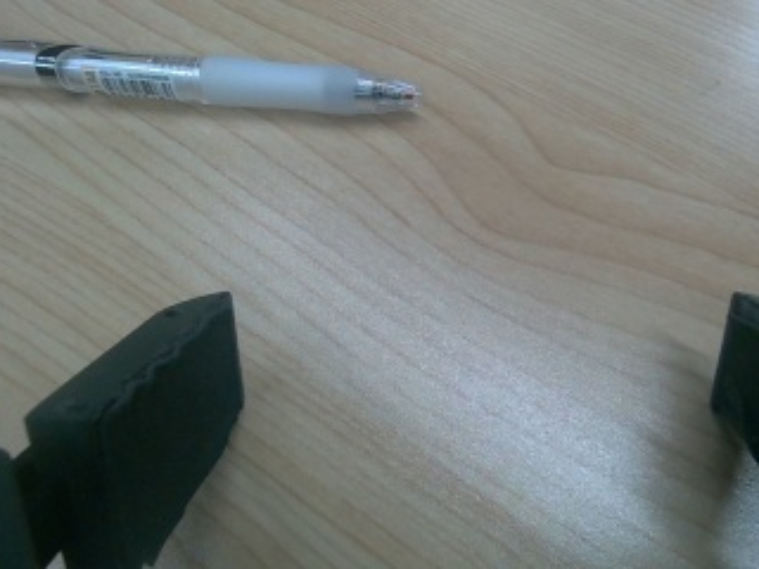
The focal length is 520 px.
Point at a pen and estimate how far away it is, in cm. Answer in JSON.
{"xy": [217, 79], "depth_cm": 12.5}
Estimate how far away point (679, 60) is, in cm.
14.0
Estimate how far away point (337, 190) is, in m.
0.12
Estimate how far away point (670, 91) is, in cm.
13.5
